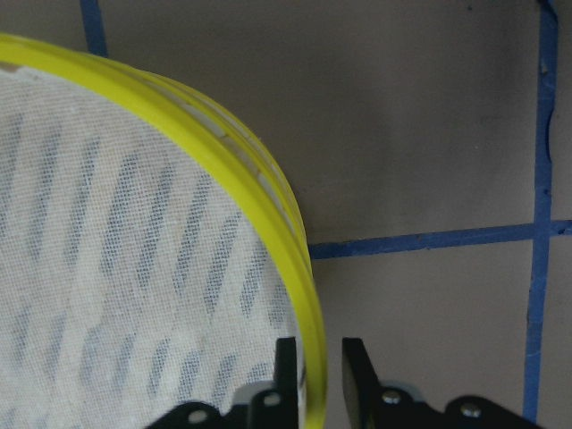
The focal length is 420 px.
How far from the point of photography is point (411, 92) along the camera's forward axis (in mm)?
227

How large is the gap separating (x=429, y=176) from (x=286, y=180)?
0.269 ft

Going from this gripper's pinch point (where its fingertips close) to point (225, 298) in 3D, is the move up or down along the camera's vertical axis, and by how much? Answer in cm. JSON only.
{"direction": "up", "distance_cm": 2.5}

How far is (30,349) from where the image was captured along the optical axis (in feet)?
0.55

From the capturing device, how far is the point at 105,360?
16.8cm

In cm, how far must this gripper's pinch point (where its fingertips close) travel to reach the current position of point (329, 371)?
11.8

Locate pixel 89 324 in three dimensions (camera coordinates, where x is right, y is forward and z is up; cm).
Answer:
(-7.9, 16.5, -4.4)

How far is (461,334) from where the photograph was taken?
26.3 centimetres

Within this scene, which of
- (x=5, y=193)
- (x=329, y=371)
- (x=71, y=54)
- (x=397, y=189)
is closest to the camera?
(x=71, y=54)

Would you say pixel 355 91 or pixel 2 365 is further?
pixel 355 91

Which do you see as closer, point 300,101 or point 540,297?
point 300,101

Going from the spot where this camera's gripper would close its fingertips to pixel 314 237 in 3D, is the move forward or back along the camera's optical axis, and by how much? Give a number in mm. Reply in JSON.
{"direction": "forward", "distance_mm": 87}

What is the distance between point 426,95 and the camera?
0.23m

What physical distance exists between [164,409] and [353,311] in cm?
12.7

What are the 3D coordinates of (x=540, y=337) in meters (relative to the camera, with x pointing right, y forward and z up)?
(0.161, 0.264, -0.078)

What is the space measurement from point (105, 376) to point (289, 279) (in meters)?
0.10

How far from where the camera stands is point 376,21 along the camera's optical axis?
219 millimetres

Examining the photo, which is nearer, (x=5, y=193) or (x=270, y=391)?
(x=270, y=391)

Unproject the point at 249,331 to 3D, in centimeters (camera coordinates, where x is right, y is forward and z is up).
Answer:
(-1.5, 16.5, -4.6)

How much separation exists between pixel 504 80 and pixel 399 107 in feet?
0.19

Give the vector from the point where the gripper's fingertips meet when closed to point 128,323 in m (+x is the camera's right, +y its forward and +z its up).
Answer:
(-0.075, 0.004, 0.014)

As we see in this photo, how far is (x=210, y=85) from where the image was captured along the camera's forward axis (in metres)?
0.23

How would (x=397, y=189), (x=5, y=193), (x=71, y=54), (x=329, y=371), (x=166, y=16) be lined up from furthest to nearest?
(x=329, y=371) → (x=397, y=189) → (x=166, y=16) → (x=5, y=193) → (x=71, y=54)

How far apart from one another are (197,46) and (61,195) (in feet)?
0.37

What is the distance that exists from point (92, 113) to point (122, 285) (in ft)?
0.21

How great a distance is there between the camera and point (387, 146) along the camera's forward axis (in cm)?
23.4

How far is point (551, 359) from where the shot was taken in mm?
268
